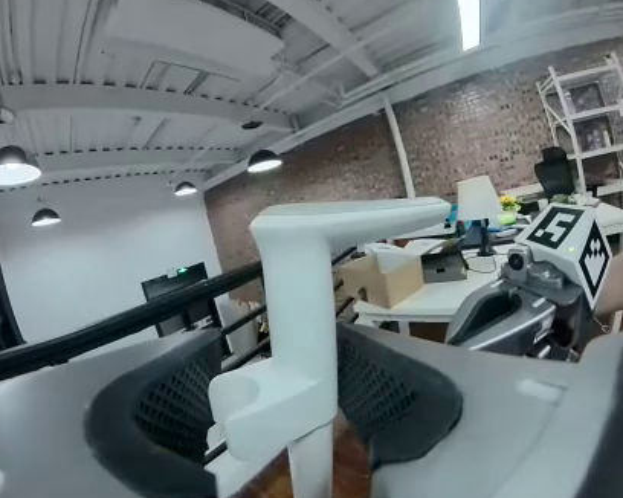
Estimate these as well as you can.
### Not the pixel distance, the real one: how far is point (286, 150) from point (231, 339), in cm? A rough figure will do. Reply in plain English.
The direct distance between point (286, 150) and point (231, 339) works out to 602 cm.

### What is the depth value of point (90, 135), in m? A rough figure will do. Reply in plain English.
The camera sees point (90, 135) at a depth of 2.22 m.

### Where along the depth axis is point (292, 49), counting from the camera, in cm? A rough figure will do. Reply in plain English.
From the lens, point (292, 49) is about 212 cm away.

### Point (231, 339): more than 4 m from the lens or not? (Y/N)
Y

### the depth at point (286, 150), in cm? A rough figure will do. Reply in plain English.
The distance from the camera to point (286, 150) is 448 cm.

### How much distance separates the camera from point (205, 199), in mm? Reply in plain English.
Point (205, 199) has a depth from the camera of 6535 mm.

